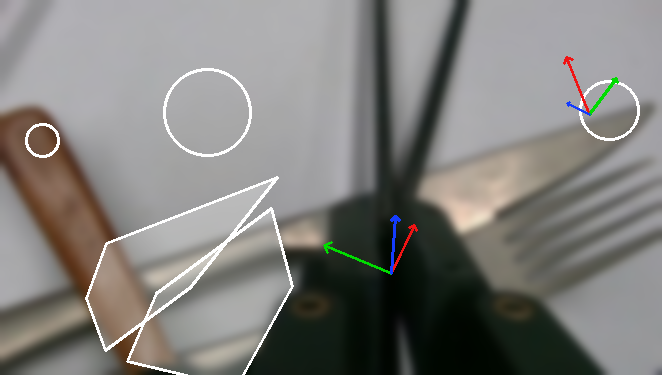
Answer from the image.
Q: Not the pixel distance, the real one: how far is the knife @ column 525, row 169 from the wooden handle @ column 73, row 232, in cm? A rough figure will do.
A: 12
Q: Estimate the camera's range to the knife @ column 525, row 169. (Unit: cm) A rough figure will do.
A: 13
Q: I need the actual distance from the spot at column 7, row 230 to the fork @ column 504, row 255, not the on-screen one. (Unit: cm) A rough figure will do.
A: 14
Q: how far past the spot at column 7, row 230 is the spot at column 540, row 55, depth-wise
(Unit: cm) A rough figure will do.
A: 3
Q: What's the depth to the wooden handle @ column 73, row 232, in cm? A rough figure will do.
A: 11
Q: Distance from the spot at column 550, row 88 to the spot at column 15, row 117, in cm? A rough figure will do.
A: 16
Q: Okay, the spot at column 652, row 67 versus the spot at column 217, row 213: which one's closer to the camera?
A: spot at column 217, row 213
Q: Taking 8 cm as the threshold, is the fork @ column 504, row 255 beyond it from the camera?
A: yes
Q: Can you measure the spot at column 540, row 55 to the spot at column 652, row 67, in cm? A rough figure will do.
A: 4
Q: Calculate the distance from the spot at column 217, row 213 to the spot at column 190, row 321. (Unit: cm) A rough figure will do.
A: 3
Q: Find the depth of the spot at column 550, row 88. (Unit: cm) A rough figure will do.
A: 15
